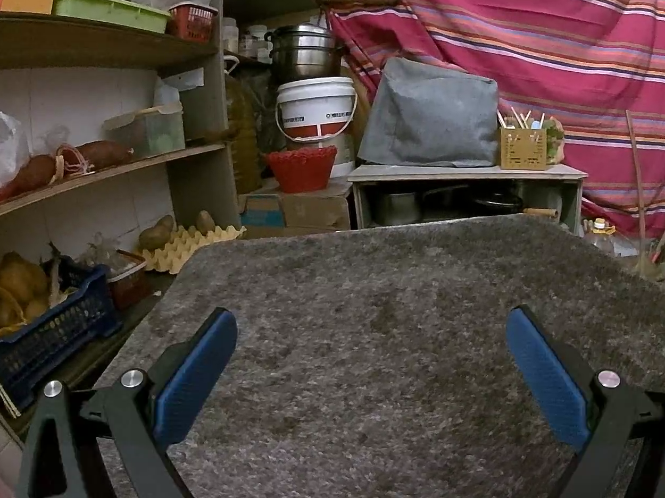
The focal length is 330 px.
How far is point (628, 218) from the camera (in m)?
1.25
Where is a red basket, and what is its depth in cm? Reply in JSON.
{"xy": [305, 168], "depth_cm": 97.3}
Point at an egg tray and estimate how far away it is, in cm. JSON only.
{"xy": [166, 260], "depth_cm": 73.2}
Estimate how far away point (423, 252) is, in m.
0.55
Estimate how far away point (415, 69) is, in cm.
103.2
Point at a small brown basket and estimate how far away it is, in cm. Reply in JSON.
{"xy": [521, 147], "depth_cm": 93.4}
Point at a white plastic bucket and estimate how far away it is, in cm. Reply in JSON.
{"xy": [314, 109], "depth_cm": 111.8}
